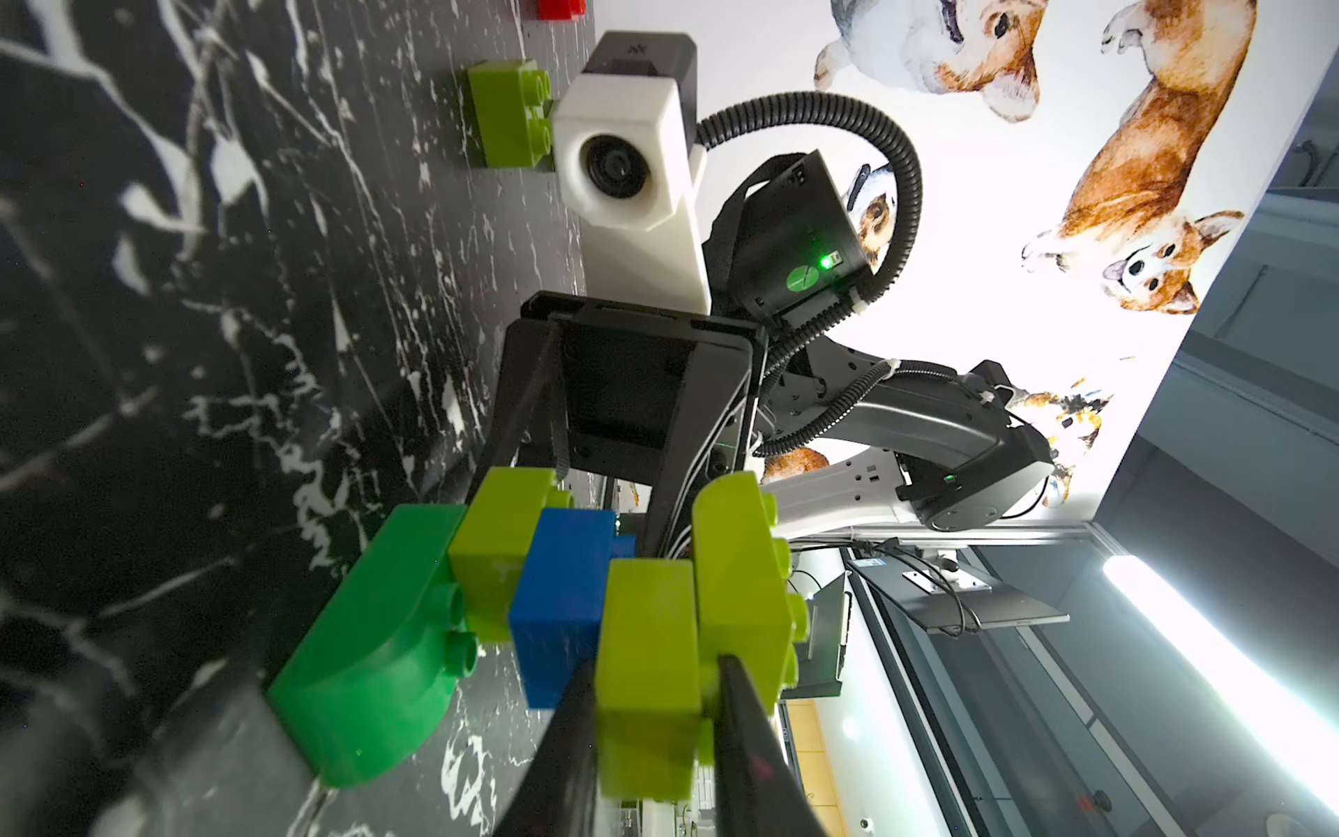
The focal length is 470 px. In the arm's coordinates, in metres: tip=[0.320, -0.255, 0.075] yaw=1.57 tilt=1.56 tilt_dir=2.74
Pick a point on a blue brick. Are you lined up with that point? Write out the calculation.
Blue brick: at (560, 591)
Going straight down, the gripper lands at: (422, 676)
Offset right in the picture ≈ -0.002 m
Offset up in the picture ≈ 0.015 m
Picture right, in the arm's axes = (cos(yaw), sin(yaw)) = (cos(1.57), sin(1.57)) = (0.001, 1.000)
Picture up, in the arm's axes = (-sin(yaw), cos(yaw)) = (-1.000, 0.001)
Move = offset right × picture right + offset up × picture up = -0.002 × (0.001, 1.000) + 0.015 × (-1.000, 0.001) = (-0.015, -0.002) m
Goal = tip + move = (0.320, -0.255) + (-0.015, -0.002) = (0.305, -0.257) m
Distance to move = √((-0.015)² + (-0.002)²) = 0.015 m
Lined up (within 0.02 m)? 0.015 < 0.02, so yes
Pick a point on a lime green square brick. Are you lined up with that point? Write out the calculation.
Lime green square brick: at (490, 547)
Going straight down, the gripper lands at: (422, 676)
Offset right in the picture ≈ 0.000 m
Offset up in the picture ≈ 0.026 m
Picture right, in the arm's axes = (cos(yaw), sin(yaw)) = (cos(1.57), sin(1.57)) = (0.001, 1.000)
Picture up, in the arm's axes = (-sin(yaw), cos(yaw)) = (-1.000, 0.001)
Move = offset right × picture right + offset up × picture up = 0.000 × (0.001, 1.000) + 0.026 × (-1.000, 0.001) = (-0.026, 0.000) m
Goal = tip + move = (0.320, -0.255) + (-0.026, 0.000) = (0.294, -0.255) m
Distance to move = √((-0.026)² + 0.000²) = 0.026 m
Lined up (within 0.02 m)? 0.026 ≥ 0.02, so no
